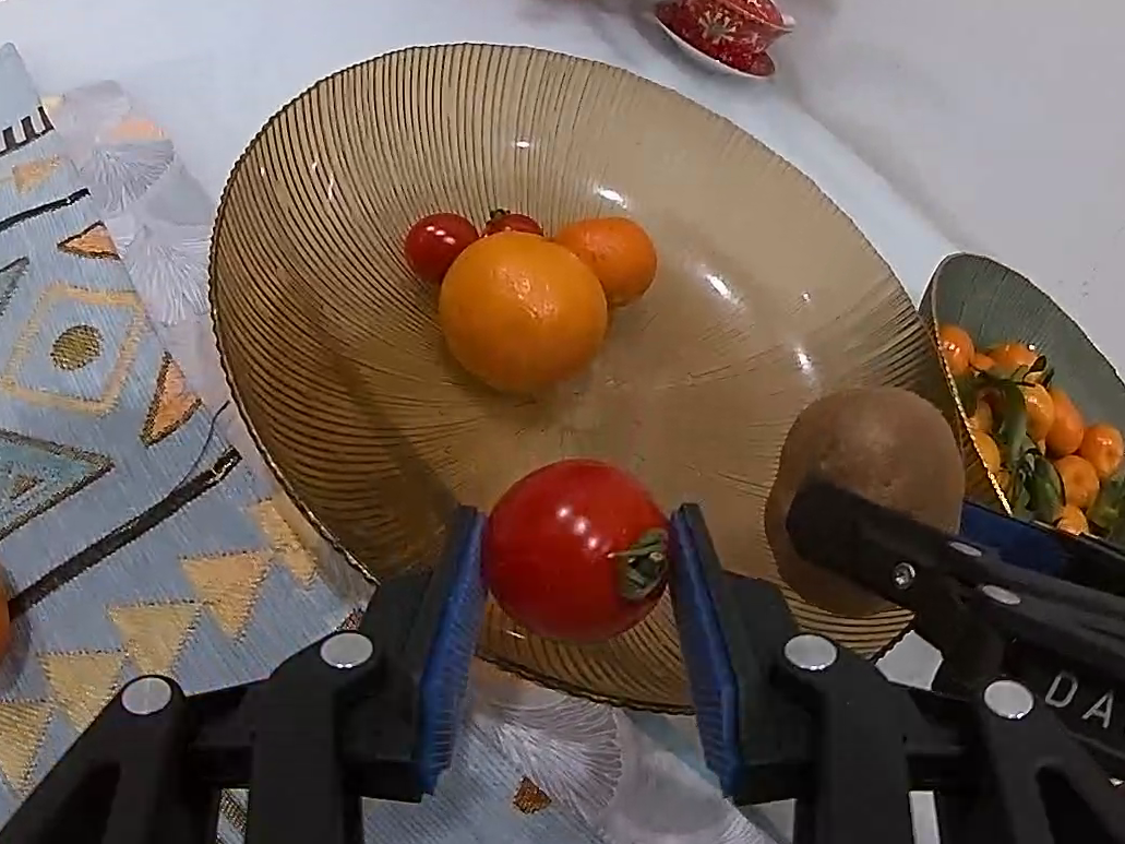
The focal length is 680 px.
Toward the orange @ (522, 308), the cherry tomato @ (576, 545) must move in the image in this vertical direction: up.
With the camera unmoved, the horizontal direction the amber bowl @ (770, 308) must move in to be centred is left.
If the robot picked up the orange @ (522, 308), it would carry it to the amber bowl @ (770, 308) by moving it to the right in the frame.
